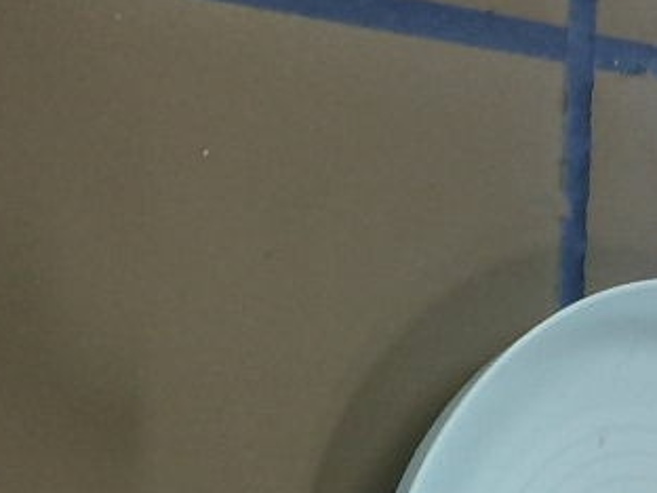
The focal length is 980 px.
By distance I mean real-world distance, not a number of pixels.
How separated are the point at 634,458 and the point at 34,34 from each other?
0.196 m

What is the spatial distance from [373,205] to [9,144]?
9.0 cm

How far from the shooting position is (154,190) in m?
0.226

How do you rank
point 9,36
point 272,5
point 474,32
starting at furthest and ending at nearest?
point 474,32 > point 272,5 > point 9,36

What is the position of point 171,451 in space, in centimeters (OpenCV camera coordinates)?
(-3.6, 4.8, 22.5)

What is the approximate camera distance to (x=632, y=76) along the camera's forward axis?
29.0 cm

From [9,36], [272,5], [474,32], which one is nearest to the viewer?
[9,36]

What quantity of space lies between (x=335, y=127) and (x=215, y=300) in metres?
0.054

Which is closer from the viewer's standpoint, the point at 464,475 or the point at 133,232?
the point at 133,232

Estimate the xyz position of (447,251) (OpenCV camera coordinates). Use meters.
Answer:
(0.031, 0.001, 0.260)

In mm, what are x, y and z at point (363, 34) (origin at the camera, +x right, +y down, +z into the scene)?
(9, -53, 252)

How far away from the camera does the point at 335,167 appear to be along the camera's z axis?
0.247 metres

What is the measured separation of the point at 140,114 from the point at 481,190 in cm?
9.4

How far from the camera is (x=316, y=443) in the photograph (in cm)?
24.1

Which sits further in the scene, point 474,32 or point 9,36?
point 474,32

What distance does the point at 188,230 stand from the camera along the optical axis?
22.9cm

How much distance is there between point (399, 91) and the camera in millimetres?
256

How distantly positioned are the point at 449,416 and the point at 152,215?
3.38 inches

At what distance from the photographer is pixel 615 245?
0.935 feet

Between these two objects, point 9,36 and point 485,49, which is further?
point 485,49

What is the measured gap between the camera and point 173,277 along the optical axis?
22.7cm

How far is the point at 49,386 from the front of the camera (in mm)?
214

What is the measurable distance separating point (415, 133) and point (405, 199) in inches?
0.68
